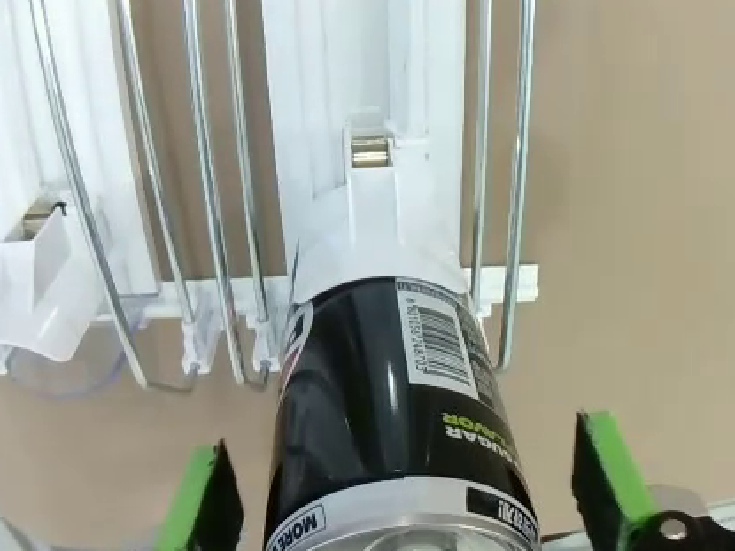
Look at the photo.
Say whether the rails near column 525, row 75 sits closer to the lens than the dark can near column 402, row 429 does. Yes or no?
no

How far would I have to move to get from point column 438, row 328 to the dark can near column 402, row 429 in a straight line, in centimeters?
3.8 centimeters

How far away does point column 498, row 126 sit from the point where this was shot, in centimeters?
22.1 centimeters

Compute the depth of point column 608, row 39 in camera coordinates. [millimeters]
205 millimeters

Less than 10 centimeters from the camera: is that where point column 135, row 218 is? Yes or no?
no

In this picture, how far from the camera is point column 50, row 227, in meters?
0.200 meters

